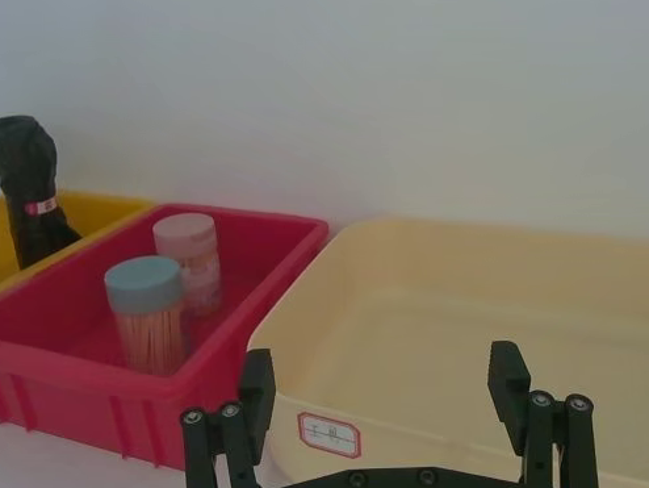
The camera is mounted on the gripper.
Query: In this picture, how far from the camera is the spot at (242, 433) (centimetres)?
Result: About 14.3 cm from the camera.
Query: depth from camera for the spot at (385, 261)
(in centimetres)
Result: It's roughly 46.1 cm from the lens.
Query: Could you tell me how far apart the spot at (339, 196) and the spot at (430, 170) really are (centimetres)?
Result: I'd say 8.6 cm.
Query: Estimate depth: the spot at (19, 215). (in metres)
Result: Approximately 0.463 m.
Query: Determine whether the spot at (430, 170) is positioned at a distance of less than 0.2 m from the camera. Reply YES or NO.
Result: NO.
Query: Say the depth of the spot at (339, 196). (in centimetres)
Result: Around 47.1 cm.
